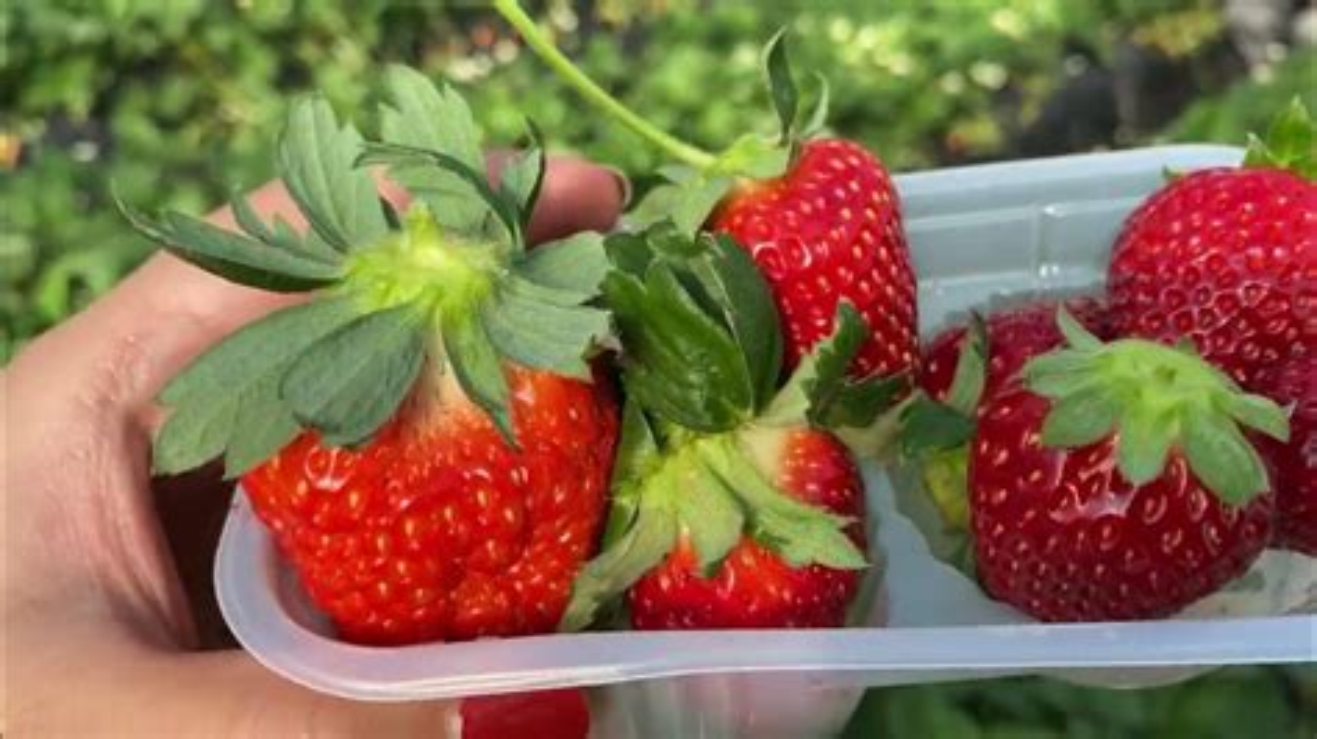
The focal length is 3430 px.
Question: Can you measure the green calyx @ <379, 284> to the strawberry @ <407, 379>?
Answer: about 0.014 m

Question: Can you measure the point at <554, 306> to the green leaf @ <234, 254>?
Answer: about 0.038 m

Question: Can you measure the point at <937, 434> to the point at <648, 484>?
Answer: about 0.037 m

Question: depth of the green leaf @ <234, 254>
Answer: about 0.406 m

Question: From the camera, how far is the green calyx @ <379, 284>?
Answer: about 0.404 m

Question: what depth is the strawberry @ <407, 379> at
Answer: about 0.397 m

